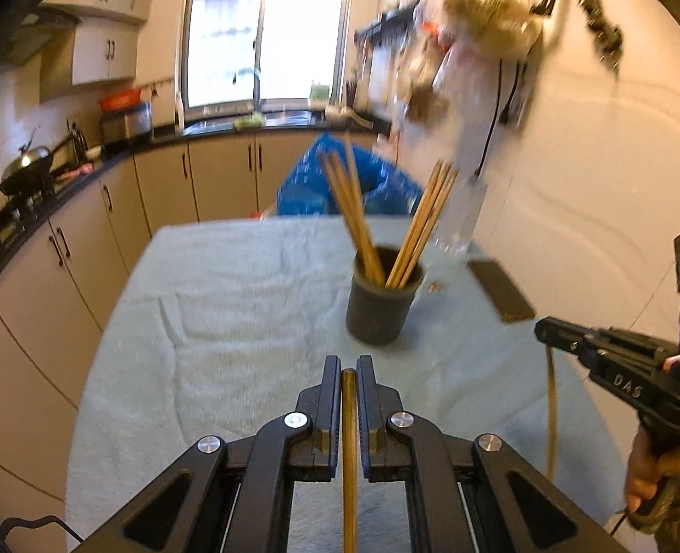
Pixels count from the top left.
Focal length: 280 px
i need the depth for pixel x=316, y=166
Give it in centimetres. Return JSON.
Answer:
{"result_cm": 78.1}
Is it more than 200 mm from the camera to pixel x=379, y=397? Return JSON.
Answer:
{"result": false}
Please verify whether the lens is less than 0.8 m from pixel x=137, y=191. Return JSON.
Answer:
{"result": false}
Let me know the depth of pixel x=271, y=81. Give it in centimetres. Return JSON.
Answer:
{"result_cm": 158.7}
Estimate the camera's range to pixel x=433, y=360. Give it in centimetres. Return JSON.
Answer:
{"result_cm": 33.2}
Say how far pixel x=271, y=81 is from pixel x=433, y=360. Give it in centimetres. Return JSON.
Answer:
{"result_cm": 202.0}
